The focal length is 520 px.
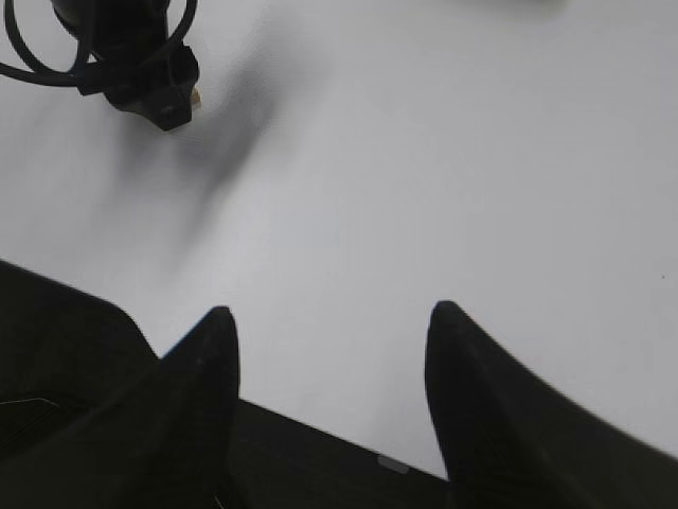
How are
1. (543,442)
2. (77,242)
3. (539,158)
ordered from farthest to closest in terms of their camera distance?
(539,158)
(77,242)
(543,442)

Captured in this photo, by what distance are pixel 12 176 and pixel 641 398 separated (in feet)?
1.388

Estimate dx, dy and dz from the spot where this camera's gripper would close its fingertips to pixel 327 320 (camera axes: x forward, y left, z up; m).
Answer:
(0.203, 0.007, -0.028)

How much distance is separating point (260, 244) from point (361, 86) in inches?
5.75

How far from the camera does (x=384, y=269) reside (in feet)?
1.113

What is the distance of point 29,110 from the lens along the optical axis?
1.177 feet

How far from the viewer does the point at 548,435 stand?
0.230 feet

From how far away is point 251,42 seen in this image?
0.396 m

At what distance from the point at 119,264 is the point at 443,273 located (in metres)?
0.206

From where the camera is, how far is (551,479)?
60 millimetres

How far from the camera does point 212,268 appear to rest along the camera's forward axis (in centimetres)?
33.0

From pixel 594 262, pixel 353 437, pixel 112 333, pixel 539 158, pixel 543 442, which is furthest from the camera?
pixel 112 333

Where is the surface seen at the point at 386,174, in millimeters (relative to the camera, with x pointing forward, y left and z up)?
(365, -32, 43)

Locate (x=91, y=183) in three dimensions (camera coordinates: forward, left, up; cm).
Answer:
(34.4, 16.4, 3.4)

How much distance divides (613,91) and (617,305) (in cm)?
17.4

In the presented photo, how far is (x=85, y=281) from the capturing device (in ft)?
1.051

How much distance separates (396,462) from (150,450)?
0.272m

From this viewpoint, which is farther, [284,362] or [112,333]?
[112,333]

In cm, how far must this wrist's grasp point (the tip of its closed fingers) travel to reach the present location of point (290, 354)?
20.1

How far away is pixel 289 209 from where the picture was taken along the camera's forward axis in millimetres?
349

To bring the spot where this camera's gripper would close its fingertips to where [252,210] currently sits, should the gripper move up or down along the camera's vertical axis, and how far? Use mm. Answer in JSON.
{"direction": "up", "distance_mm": 42}

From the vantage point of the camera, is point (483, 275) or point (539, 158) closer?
point (483, 275)

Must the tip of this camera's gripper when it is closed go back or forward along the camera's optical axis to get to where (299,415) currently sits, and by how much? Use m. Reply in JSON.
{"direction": "forward", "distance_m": 0.181}

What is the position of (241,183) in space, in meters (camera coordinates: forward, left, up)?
(0.353, 0.068, 0.035)

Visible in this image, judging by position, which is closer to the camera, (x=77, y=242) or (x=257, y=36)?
(x=77, y=242)

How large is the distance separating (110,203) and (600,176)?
0.341 metres

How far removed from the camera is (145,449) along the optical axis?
0.067 metres
